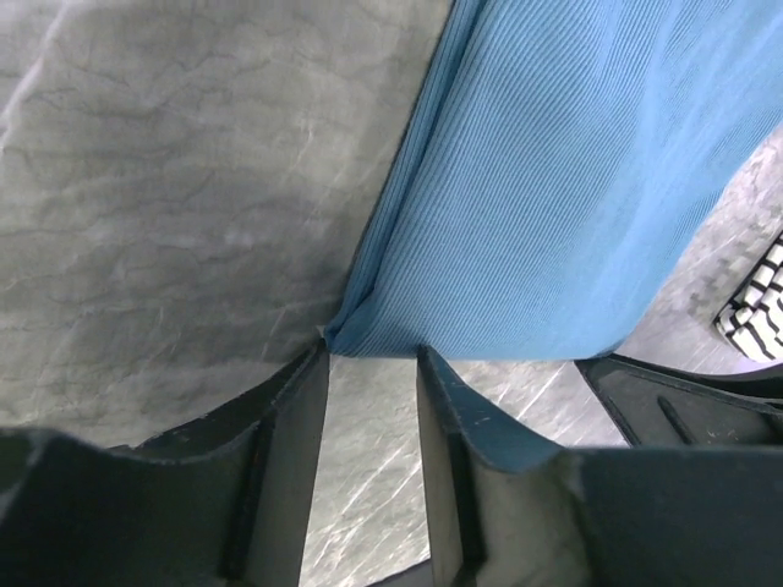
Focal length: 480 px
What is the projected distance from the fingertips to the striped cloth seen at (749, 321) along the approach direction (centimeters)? Roughly 16.2 cm.
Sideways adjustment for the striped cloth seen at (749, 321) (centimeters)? Roughly 30.8 cm to the right for the striped cloth seen at (749, 321).
